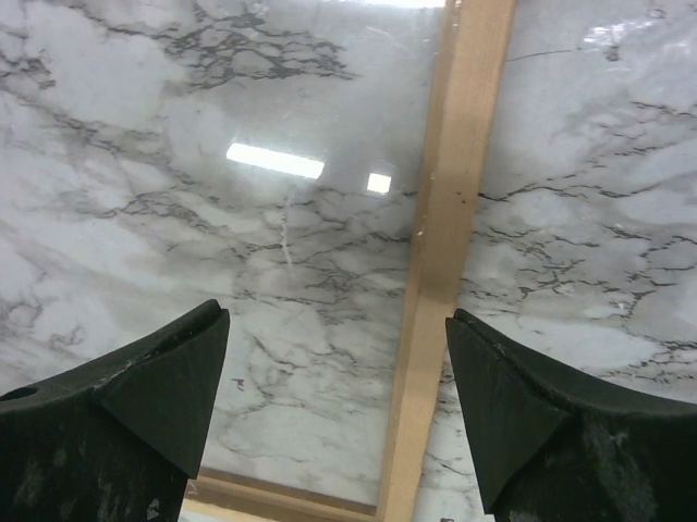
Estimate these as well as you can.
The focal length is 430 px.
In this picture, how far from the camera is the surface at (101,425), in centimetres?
The distance between the lens and the surface at (101,425) is 7.7 cm.

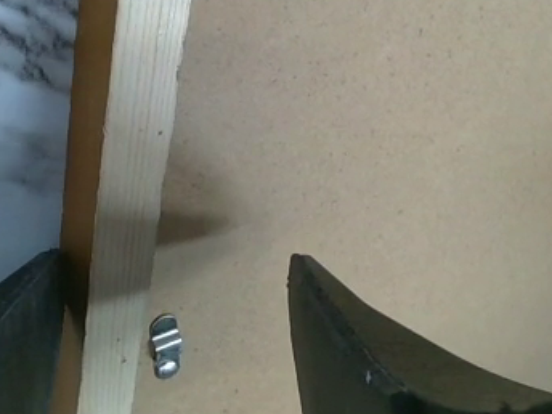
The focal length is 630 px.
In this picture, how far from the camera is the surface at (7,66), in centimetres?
The distance between the lens and the surface at (7,66) is 11.9 cm.

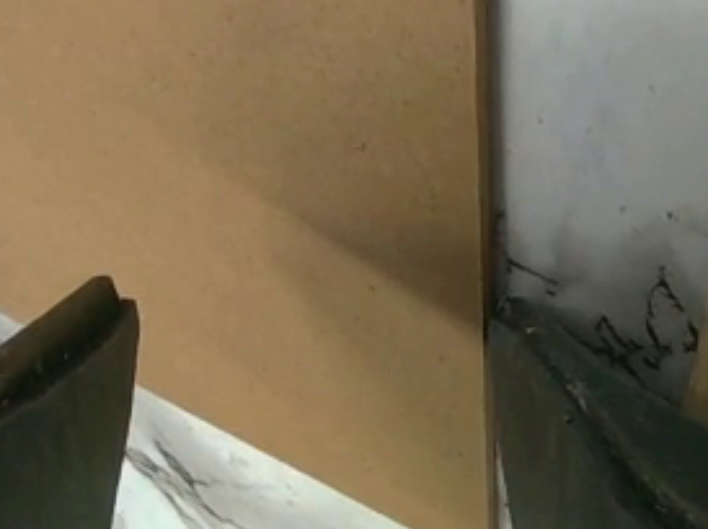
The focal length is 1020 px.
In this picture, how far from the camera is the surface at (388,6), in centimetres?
The distance between the lens and the surface at (388,6) is 13.5 cm.

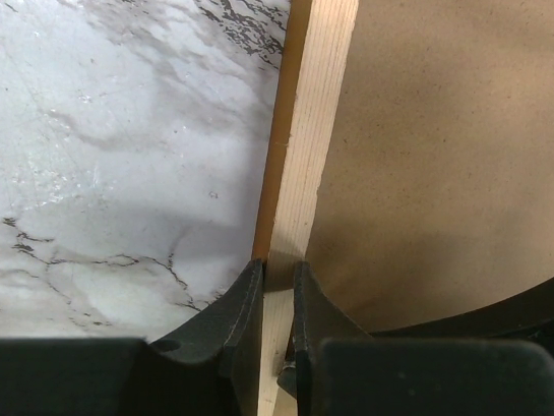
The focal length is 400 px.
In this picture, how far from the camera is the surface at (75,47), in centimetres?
The distance between the lens and the surface at (75,47) is 12.0 cm.

